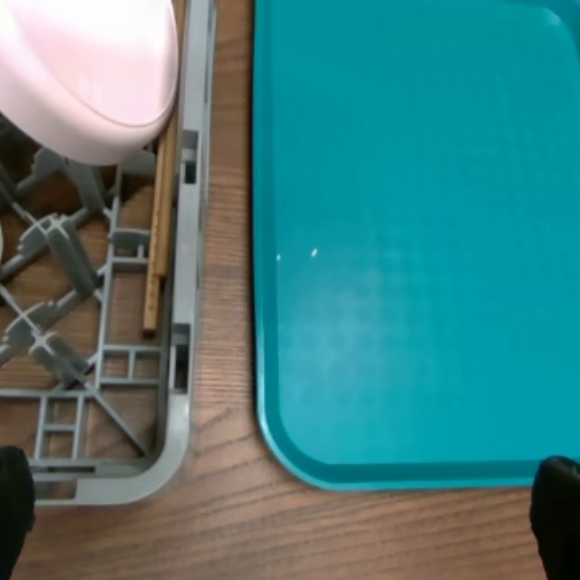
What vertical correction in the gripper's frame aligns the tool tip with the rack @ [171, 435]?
6.9 cm down
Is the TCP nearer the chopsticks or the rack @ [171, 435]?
rack
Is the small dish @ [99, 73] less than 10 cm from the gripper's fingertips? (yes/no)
No
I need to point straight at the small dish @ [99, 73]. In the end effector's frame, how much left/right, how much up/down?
8.8 cm to the left, 5.7 cm up
